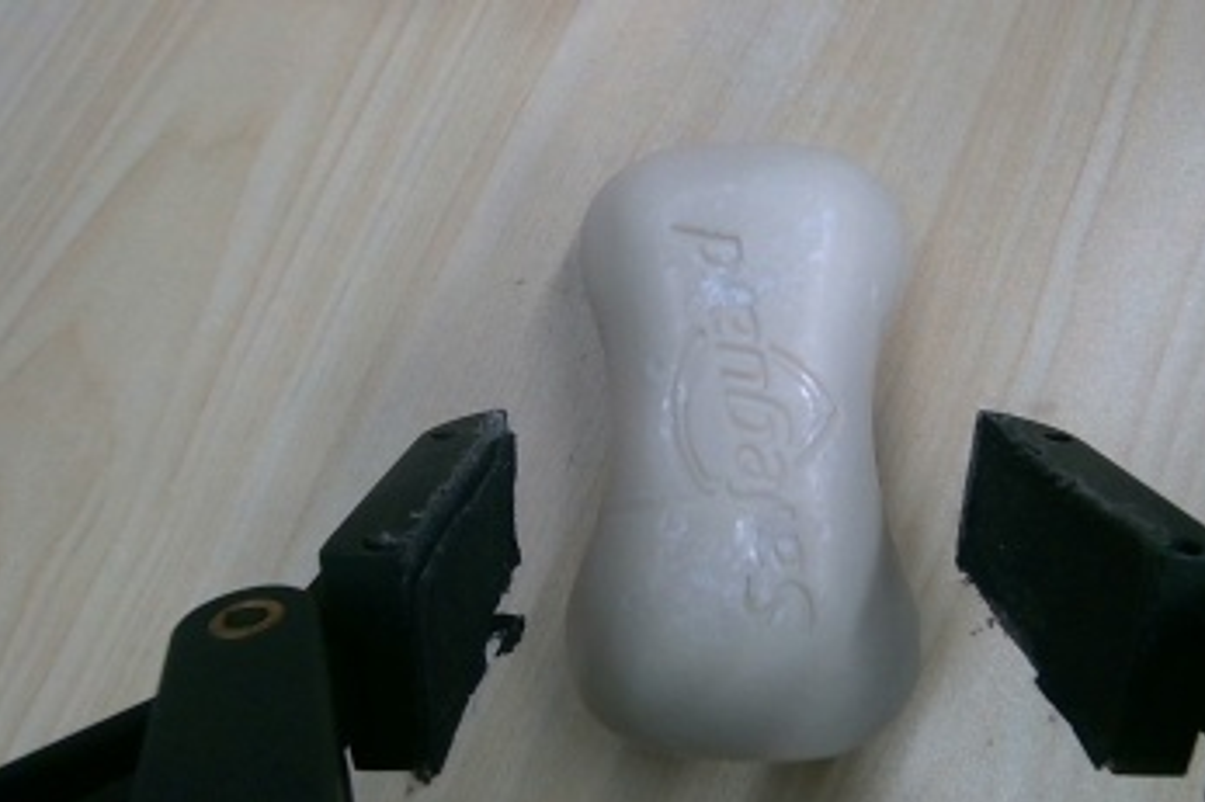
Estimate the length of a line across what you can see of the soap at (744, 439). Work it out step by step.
Actual span ≈ 8.8 cm
Edges: (744, 147), (744, 755)
Span in pixels = 755 - 147 = 608 px
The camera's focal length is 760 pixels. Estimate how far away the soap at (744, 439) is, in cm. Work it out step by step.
Depth = focal length × actual span / span in pixels = 760 × 8.8 / 608 = 11.0 cm
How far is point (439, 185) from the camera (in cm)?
14.7
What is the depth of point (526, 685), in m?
0.130
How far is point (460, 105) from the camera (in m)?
0.150
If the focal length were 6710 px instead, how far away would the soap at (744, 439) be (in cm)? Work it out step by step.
Depth = focal length × actual span / span in pixels = 6710 × 8.8 / 608 = 97.1 cm
